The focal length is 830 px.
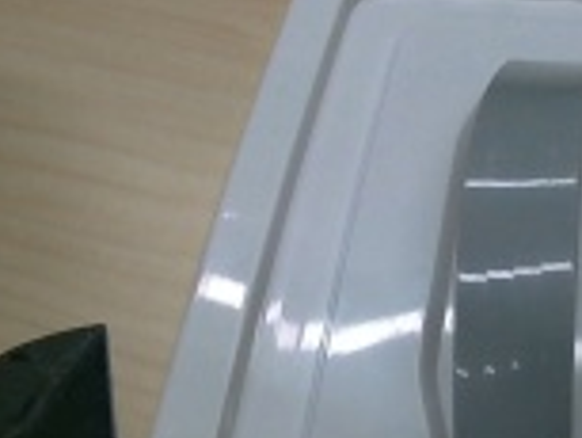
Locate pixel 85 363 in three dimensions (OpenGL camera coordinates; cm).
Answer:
(-2.1, -1.5, -8.8)

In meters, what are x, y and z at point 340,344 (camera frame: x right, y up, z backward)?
(0.013, -0.032, -0.208)

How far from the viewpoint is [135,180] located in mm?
249

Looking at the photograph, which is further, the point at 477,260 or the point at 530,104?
the point at 530,104

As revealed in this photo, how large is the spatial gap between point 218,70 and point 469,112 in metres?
0.080

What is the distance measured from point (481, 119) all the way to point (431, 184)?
0.047 m

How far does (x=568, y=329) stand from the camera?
0.529ft

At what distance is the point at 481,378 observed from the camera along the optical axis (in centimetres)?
16.5

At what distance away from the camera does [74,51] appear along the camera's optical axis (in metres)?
0.284

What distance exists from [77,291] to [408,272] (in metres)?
0.090

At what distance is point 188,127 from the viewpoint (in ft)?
0.845

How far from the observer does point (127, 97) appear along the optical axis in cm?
26.9

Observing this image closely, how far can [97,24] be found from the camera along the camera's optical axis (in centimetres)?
28.9

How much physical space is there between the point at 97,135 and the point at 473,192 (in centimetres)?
13.2

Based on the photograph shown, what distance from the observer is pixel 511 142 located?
0.181 metres

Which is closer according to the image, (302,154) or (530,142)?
(530,142)

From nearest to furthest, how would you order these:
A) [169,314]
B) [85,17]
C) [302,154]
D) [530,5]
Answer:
[169,314]
[302,154]
[530,5]
[85,17]

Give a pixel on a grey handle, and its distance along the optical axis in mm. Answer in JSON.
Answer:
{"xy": [538, 302], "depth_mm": 163}
